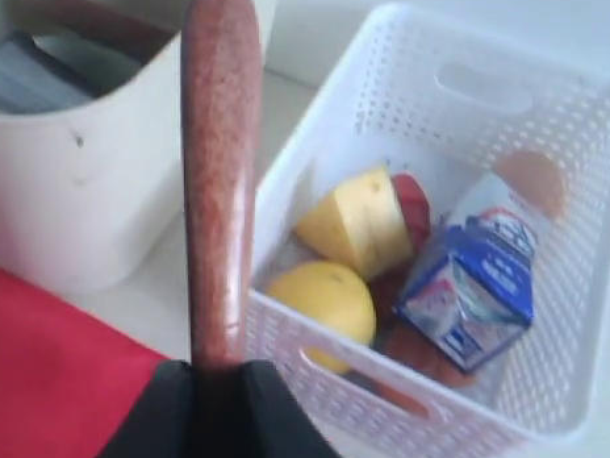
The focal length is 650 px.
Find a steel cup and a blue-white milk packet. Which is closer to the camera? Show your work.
Steel cup: pixel (9, 76), depth ≈ 32.8 cm
Blue-white milk packet: pixel (469, 286), depth ≈ 27.4 cm
Comparison: 27.4 < 32.8
Closer: blue-white milk packet
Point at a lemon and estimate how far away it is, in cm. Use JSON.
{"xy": [321, 300], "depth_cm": 29.1}
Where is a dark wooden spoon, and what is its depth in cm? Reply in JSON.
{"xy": [220, 162], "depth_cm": 9.0}
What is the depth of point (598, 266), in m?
0.272
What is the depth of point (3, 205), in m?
0.274
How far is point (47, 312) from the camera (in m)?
0.328
